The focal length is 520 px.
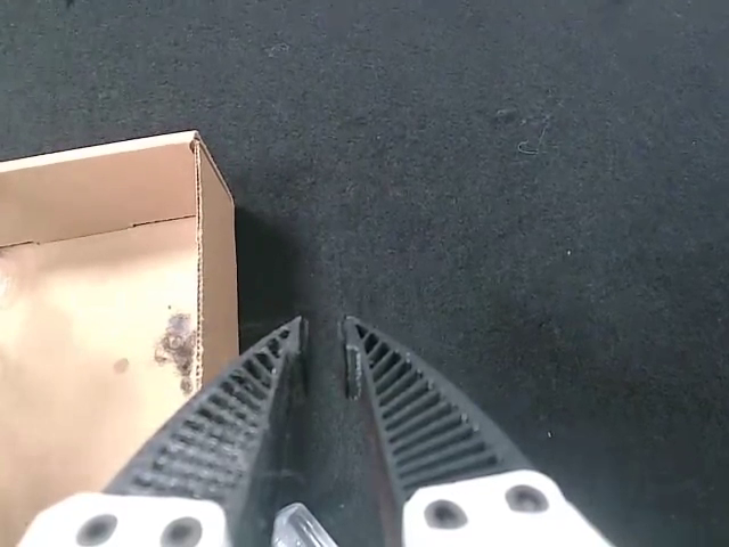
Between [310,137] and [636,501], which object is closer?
[636,501]

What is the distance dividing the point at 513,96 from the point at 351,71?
89mm

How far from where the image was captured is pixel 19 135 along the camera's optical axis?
29.7 centimetres

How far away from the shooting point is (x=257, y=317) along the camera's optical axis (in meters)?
0.228

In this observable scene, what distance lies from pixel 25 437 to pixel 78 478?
0.107 ft

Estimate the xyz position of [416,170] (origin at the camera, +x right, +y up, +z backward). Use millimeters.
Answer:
(29, 49, -253)

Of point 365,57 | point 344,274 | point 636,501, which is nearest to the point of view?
point 636,501

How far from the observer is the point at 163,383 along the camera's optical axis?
220 mm

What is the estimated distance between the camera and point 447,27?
0.295m

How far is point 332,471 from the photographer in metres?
0.196

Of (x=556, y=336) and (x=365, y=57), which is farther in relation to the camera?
(x=365, y=57)

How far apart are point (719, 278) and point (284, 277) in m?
0.183

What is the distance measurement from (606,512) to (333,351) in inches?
4.52

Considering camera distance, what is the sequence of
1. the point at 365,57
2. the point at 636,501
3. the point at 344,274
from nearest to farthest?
the point at 636,501 < the point at 344,274 < the point at 365,57

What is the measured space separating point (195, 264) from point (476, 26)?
20.3 cm

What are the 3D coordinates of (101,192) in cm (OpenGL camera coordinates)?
(-11.3, 3.4, -23.0)

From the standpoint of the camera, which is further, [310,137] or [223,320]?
[310,137]

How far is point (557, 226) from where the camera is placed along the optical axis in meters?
0.230

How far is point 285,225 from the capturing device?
9.77 inches

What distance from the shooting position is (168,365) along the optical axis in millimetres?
223

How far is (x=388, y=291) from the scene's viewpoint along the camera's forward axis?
0.226 m

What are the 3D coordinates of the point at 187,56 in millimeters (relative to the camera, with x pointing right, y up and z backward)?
(-102, 128, -311)

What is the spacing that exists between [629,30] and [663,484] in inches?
9.06
